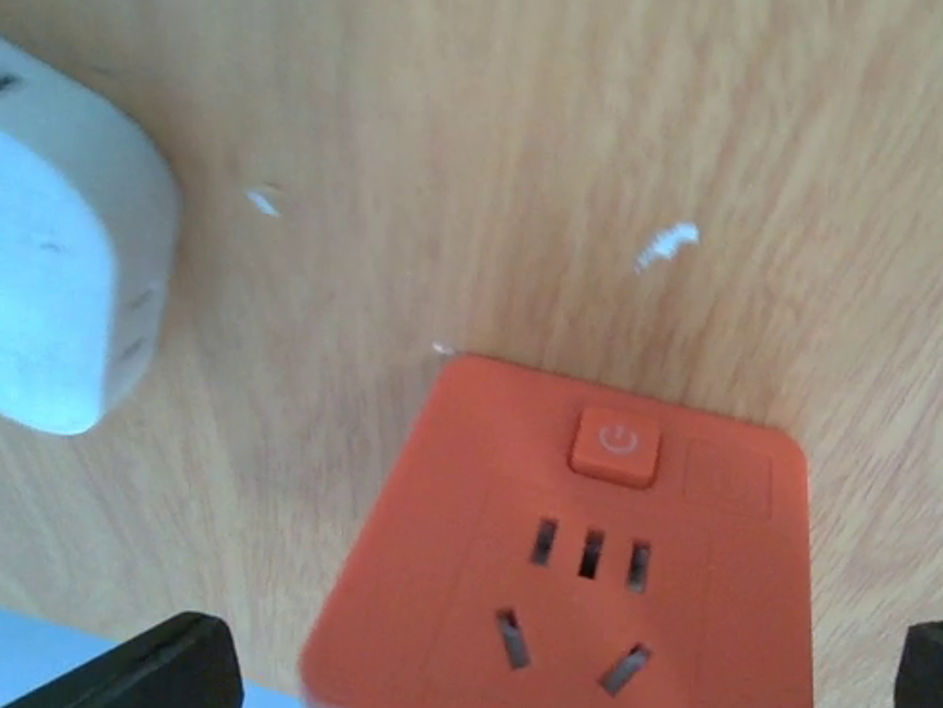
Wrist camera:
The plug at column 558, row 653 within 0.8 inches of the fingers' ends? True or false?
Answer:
true
